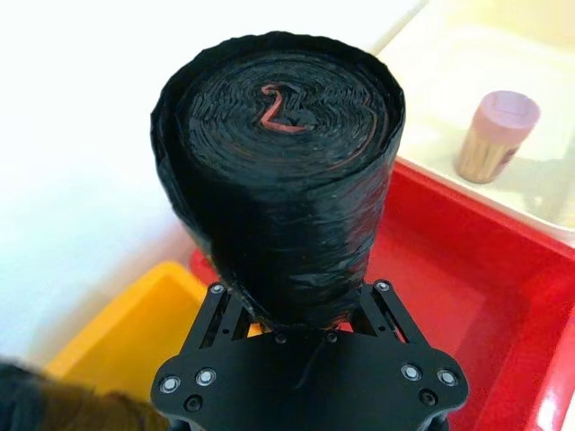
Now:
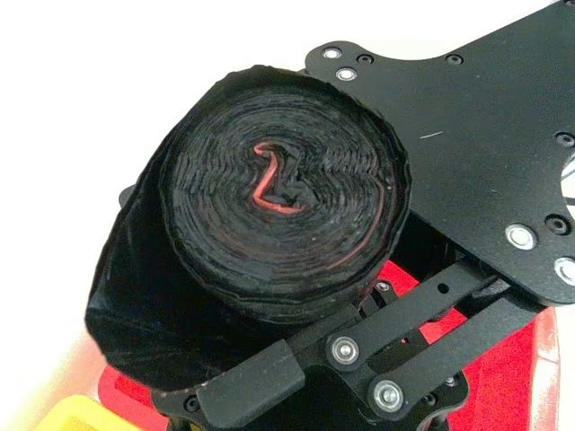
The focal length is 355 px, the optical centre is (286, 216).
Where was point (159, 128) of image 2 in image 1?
hidden
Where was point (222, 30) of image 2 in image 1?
out of view
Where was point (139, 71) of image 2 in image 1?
[261, 19]
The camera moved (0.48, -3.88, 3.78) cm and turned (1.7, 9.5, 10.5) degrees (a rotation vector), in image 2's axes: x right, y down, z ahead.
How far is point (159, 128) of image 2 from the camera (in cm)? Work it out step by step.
Match in image 1: hidden, so can't triangulate
Depth by eye: about 25.5 cm
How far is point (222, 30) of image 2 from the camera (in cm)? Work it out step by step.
Match in image 1: out of view, so can't triangulate
Depth by eye: about 30.1 cm
